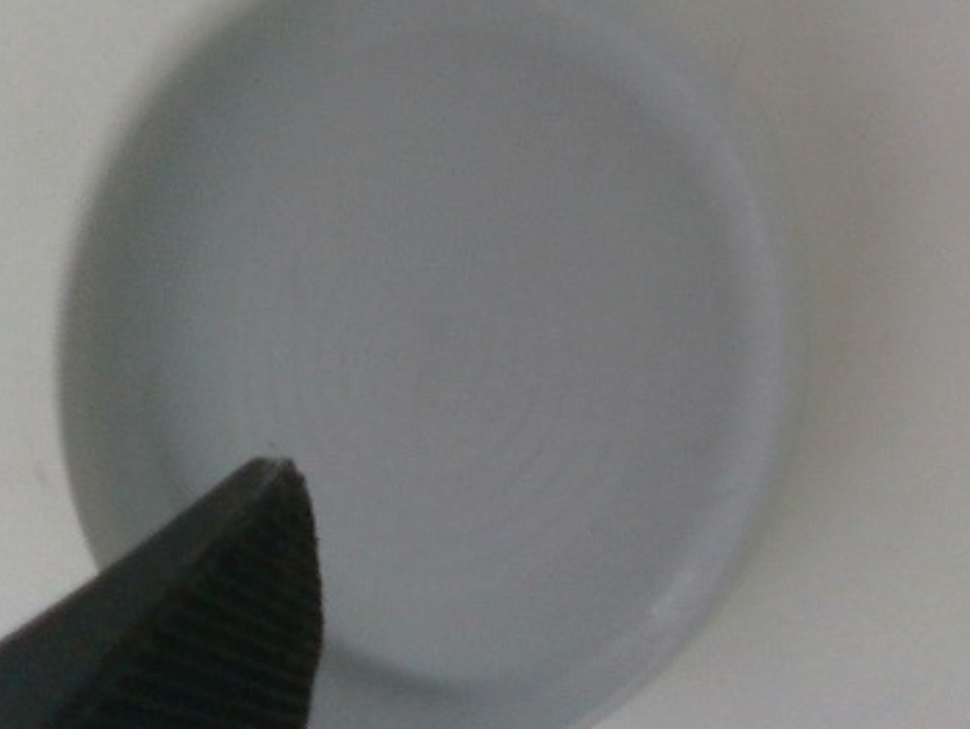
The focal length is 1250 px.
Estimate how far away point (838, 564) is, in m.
0.274
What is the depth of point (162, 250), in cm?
32.3
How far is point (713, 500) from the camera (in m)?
0.282
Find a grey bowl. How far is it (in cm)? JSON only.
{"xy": [433, 270], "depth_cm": 30.6}
